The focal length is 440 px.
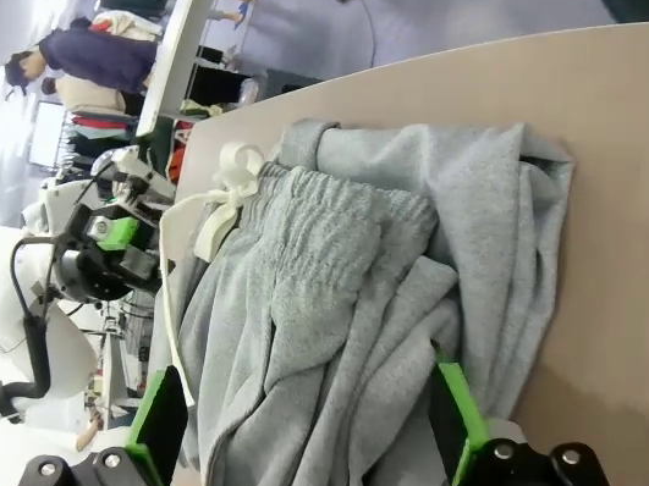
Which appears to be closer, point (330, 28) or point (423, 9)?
point (423, 9)

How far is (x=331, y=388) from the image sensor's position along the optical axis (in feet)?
0.491

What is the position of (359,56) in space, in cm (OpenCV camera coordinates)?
(16.7, -86.4, 194.1)

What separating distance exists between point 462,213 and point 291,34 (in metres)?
2.948

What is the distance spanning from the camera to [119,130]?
11.413 feet

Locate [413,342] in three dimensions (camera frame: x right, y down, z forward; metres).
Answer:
(0.031, 0.035, 0.152)

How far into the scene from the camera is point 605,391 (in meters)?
0.124

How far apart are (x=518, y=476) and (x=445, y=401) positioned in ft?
0.125

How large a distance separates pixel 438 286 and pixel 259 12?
393.8cm

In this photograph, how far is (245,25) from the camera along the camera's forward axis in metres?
3.795

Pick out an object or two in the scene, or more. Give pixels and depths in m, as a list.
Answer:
- pants (375, 301): 0.157 m

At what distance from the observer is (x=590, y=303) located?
136mm

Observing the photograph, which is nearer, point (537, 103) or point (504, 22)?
point (537, 103)

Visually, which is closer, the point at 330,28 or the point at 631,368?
the point at 631,368

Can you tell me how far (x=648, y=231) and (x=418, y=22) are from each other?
5.644 feet

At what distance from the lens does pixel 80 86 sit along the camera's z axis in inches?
129.50

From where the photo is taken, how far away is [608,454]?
4.60 inches

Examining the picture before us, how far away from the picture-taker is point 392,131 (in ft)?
0.746
